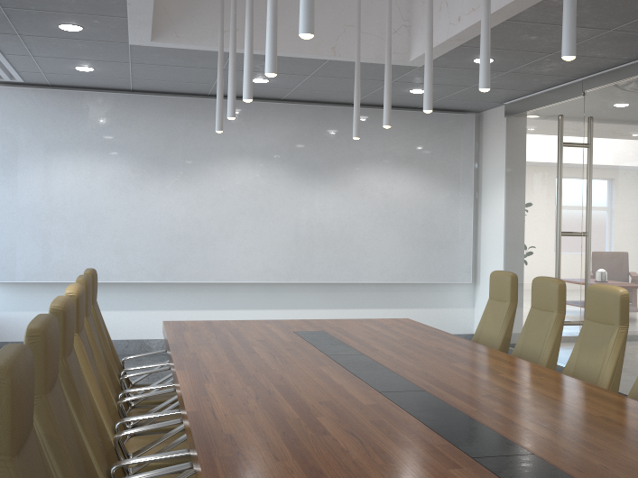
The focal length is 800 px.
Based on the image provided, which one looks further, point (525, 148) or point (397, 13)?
point (525, 148)

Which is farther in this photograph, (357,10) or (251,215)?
(251,215)

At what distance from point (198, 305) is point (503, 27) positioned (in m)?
5.98

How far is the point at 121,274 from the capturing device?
1057cm

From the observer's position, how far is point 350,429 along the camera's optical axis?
3471 millimetres

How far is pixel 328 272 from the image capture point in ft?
36.6

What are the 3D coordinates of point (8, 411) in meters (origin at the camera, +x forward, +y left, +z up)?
(2.13, 0.81, -0.45)

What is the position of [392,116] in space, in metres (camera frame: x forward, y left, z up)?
(11.33, -1.06, 1.74)

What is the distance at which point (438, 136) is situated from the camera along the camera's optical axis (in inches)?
452

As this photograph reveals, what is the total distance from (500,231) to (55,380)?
8697mm

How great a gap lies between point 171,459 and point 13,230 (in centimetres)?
661

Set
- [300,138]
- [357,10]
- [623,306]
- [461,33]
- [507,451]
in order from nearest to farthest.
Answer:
1. [507,451]
2. [623,306]
3. [461,33]
4. [357,10]
5. [300,138]

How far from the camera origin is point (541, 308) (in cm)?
622

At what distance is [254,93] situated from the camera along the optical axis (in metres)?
10.6

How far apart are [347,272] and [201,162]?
8.27 ft

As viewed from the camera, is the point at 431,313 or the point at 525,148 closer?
the point at 525,148

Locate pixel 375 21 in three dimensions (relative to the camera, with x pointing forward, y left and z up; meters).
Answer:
(8.14, -0.58, 2.24)

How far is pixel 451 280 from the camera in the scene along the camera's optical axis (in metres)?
11.6

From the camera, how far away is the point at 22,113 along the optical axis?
10252 millimetres

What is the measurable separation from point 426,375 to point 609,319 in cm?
146

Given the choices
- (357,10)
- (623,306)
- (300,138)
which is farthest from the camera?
(300,138)

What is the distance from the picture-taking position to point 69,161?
10391 millimetres

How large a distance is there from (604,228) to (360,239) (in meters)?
3.71
